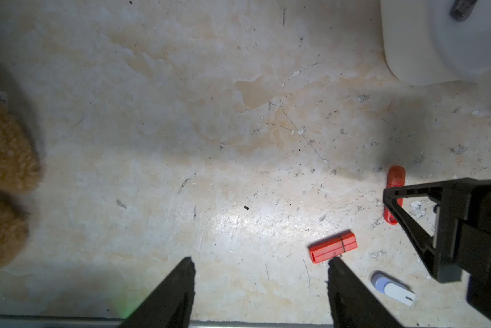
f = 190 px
| depth at the red flash drive @ <396, 173> | 22 centimetres |
| TCP lateral offset to the red flash drive @ <396, 173> | 15 centimetres right |
